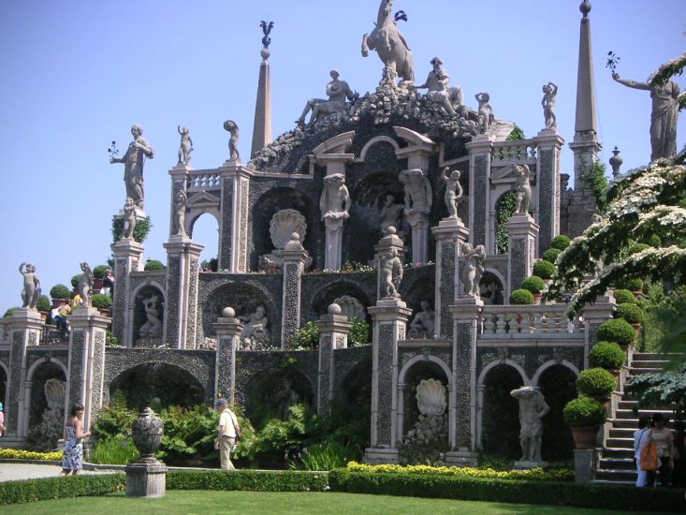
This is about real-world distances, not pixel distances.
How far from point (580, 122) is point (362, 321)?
14436 millimetres

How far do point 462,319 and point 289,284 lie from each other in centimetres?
1116

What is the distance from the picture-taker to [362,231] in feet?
156

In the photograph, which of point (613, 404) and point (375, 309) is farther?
point (375, 309)

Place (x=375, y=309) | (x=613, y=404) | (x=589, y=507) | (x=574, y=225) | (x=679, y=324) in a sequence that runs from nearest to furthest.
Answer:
1. (x=679, y=324)
2. (x=589, y=507)
3. (x=613, y=404)
4. (x=375, y=309)
5. (x=574, y=225)

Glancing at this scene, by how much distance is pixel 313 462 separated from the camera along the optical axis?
34.3 m

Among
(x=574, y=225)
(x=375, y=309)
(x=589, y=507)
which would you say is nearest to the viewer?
(x=589, y=507)

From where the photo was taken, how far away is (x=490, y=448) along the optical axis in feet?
109

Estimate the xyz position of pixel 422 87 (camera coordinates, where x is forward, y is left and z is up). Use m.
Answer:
(47.94, -2.98, 6.37)

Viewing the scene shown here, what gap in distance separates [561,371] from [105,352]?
15757 millimetres

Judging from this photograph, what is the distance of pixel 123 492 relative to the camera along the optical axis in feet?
90.0

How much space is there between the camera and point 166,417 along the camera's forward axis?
38.5m

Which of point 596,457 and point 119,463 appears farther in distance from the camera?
point 119,463

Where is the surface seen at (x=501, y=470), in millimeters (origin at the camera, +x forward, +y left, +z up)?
(31547, -3905, -5257)

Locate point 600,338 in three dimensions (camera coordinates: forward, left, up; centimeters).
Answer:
(3112, -627, -197)

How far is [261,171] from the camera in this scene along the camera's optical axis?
4822 centimetres

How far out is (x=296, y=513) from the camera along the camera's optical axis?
2356 centimetres

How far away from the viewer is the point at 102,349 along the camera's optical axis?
41.1 m

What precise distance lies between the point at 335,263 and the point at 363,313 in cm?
370

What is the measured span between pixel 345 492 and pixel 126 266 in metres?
19.5

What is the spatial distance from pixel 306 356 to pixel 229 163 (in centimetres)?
1039

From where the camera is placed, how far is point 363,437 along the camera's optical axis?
117 feet

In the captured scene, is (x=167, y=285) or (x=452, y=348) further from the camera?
(x=167, y=285)
